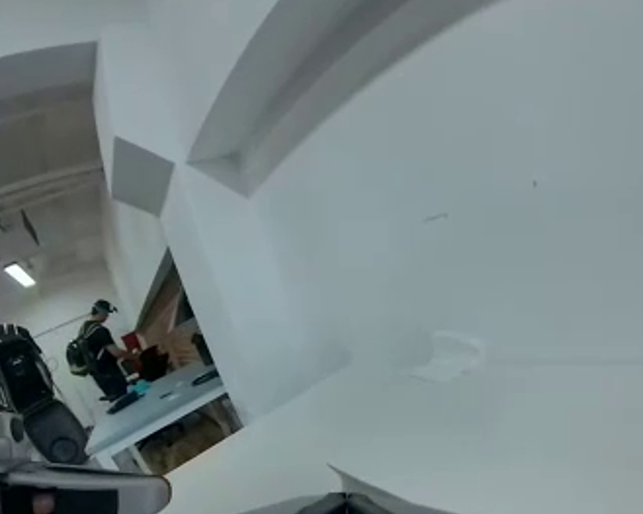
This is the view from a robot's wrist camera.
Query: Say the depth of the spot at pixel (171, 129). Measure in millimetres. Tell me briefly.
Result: Estimated at 915 mm.
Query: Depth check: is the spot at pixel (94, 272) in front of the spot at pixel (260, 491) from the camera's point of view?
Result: no
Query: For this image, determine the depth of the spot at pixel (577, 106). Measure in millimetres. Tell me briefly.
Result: It's about 319 mm away.
